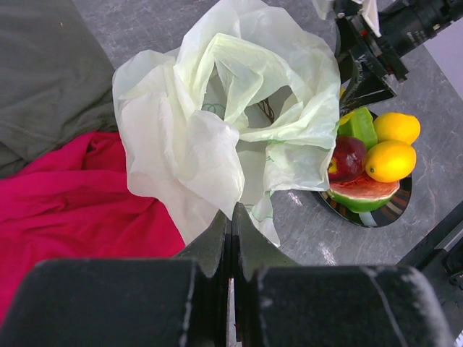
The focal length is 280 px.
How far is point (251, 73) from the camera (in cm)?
33.9
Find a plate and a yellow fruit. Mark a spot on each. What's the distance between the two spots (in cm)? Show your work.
Plate: at (386, 215), depth ≈ 46.8 cm
Yellow fruit: at (391, 160), depth ≈ 42.0 cm
Difference in the image plane ≈ 9.0 cm
Depth difference = 46.8 − 42.0 = 4.8 cm
Total distance = √(difference in the image plane² + depth difference²) = √(9.0² + 4.8²) = 10.2 cm
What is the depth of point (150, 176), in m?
0.200
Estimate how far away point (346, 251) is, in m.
0.449
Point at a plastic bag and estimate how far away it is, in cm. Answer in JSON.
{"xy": [205, 150], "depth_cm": 17.5}
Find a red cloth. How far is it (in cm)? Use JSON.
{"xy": [69, 206], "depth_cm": 31.5}
